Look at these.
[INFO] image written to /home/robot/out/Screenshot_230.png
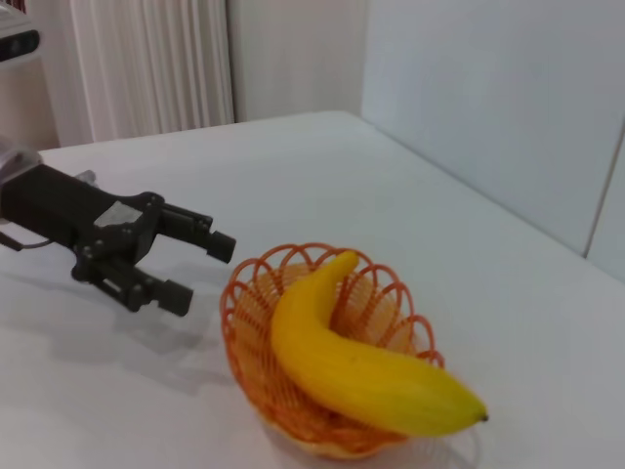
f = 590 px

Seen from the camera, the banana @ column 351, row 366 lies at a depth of 29.6 cm.
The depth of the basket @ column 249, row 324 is 38.4 cm.
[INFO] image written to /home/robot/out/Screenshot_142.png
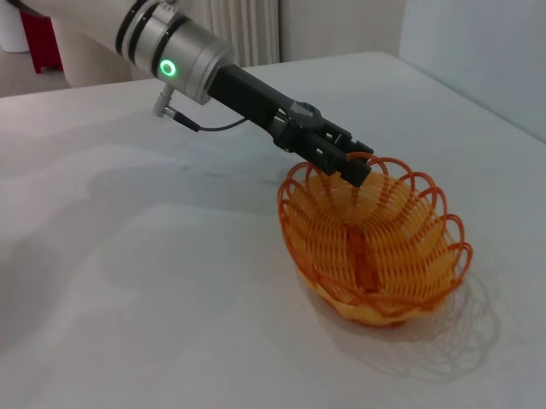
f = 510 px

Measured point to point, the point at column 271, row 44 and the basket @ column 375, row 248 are 163.7 cm apart.
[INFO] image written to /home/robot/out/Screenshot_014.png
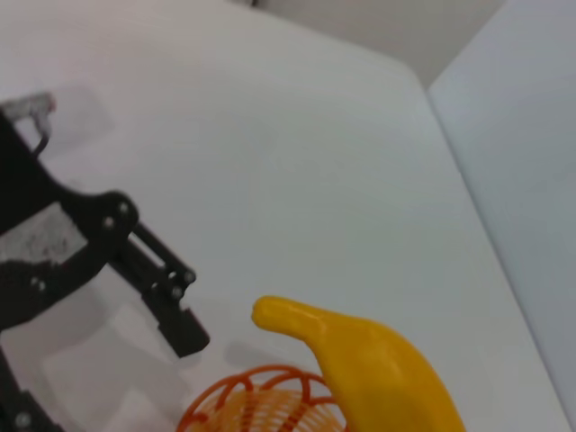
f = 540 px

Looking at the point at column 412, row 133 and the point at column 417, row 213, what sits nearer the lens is the point at column 417, row 213.
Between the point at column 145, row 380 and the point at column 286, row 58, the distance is 32.7 cm.
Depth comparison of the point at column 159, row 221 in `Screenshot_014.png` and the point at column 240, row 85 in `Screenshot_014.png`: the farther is the point at column 240, row 85 in `Screenshot_014.png`.
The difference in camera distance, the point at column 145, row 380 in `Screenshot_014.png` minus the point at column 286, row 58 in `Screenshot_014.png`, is -23.0 cm.
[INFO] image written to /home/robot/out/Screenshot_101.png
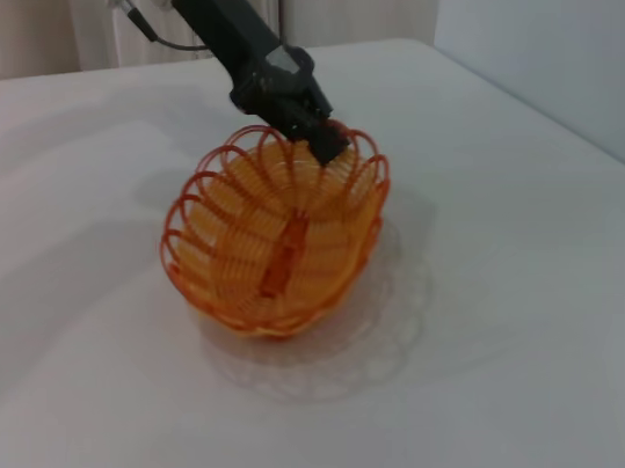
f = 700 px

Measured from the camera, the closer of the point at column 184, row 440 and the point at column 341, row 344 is the point at column 184, row 440.
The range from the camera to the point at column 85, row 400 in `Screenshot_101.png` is 34.7 cm.
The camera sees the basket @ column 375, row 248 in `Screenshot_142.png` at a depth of 38.6 cm.
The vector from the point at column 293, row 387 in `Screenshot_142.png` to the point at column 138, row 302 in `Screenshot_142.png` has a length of 12.7 cm.
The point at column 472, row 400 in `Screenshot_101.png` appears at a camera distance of 34.8 cm.
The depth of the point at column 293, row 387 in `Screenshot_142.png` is 29.4 cm.
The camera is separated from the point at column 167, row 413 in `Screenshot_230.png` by 34.9 cm.
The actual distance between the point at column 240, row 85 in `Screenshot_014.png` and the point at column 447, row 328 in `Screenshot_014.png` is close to 24.5 cm.
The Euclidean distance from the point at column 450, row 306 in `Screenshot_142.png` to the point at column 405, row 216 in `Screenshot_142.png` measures 7.9 cm.
